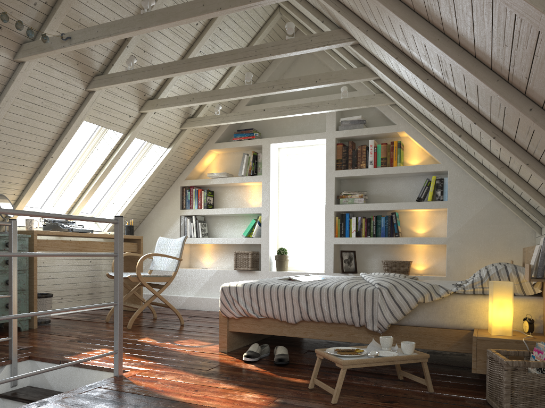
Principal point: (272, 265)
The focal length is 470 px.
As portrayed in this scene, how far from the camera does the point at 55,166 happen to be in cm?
434

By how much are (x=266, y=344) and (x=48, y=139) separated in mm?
2420

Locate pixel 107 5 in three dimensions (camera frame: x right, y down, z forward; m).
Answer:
(-1.12, -1.76, 3.17)

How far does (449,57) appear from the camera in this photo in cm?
142

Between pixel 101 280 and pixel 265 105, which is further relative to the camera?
pixel 101 280

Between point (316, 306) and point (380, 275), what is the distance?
597 millimetres

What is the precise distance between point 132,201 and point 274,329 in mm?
2860

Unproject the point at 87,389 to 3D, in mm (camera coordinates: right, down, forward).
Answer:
(-855, 579, 2164)

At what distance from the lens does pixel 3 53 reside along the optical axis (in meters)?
2.96

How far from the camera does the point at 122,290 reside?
7.90 feet

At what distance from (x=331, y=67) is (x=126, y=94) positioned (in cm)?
197

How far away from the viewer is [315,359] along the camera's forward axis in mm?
2833

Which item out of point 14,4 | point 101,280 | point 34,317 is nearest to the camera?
point 14,4

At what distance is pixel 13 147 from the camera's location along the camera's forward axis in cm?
356

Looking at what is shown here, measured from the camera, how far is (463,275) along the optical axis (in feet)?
13.4

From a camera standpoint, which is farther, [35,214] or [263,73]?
[263,73]

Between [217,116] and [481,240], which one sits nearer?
[481,240]

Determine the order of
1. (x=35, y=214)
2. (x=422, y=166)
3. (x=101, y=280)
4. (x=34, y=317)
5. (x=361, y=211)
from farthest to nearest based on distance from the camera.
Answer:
(x=101, y=280), (x=361, y=211), (x=422, y=166), (x=34, y=317), (x=35, y=214)

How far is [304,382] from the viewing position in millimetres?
2331

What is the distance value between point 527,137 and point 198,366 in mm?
1926

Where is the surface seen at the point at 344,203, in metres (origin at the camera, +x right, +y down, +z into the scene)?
(0.69, -0.59, 4.54)

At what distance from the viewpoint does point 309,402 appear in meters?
2.02

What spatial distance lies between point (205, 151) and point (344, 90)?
182 centimetres
